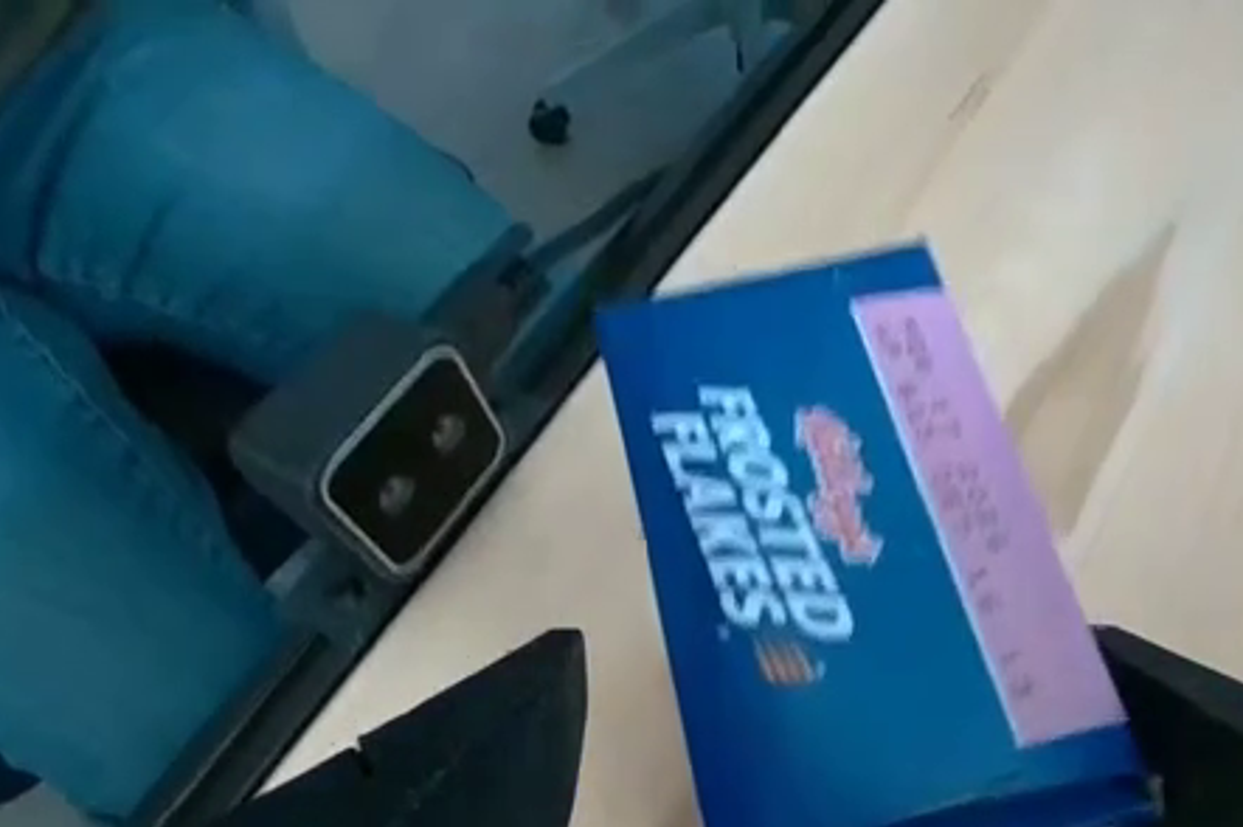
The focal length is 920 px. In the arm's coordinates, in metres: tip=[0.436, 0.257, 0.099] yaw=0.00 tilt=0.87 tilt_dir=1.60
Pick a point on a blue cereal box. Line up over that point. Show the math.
Blue cereal box: pixel (864, 575)
Where the gripper would land: (842, 661)
Gap right in the image: about 0.001 m
Gap up in the image: about 0.002 m
Image right, in the arm's axes = (cos(yaw), sin(yaw)) = (cos(0.00), sin(0.00)) = (1.000, 0.000)
Image up, in the arm's axes = (-sin(yaw), cos(yaw)) = (0.000, 1.000)
Move = gap right * image right + gap up * image up = 0.001 * (1.000, 0.000) + 0.002 * (0.000, 1.000) = (0.001, 0.002) m
New position = tip + move = (0.436, 0.257) + (0.001, 0.002) = (0.437, 0.259) m
Length of the move = sqrt(0.001^2 + 0.002^2) = 0.002 m
Already lined up (within 0.02 m)? 0.002 < 0.02, so yes
